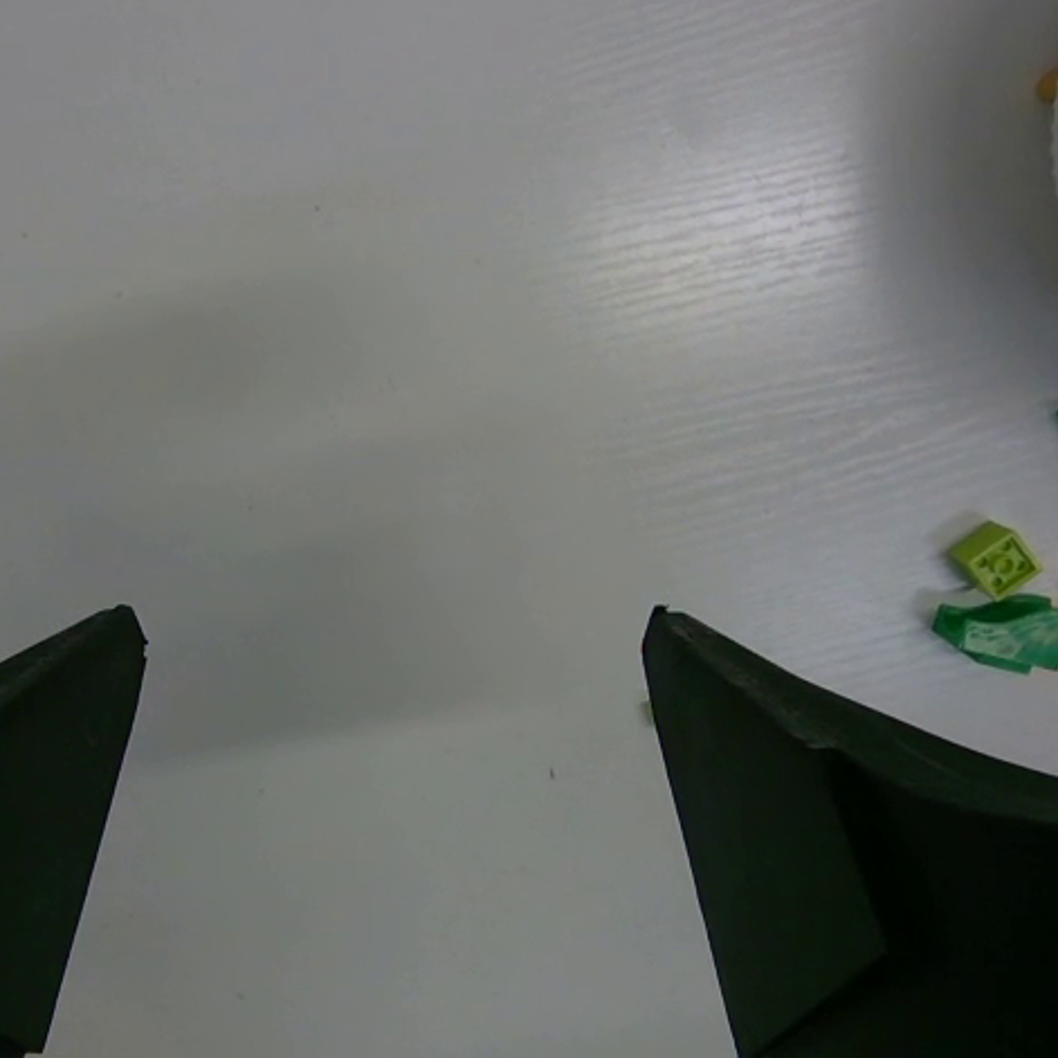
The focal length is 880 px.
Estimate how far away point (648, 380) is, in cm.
26.1
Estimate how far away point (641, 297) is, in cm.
25.6
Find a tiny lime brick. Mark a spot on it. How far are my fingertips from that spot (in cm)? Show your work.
Where the fingertips would meet: pixel (388, 629), depth ~ 14.9 cm
Tiny lime brick: pixel (996, 558), depth ~ 25.8 cm
Ahead = object depth - fingertip depth = 25.8 - 14.9 = 10.9 cm
Right of the fingertips ~ 17.5 cm
Down from the fingertips ~ -0.7 cm
Distance = sqrt(ahead**2 + right**2 + down**2) = sqrt(10.9**2 + 17.5**2 + (-0.7)**2) = 20.6 cm
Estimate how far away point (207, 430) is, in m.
0.272
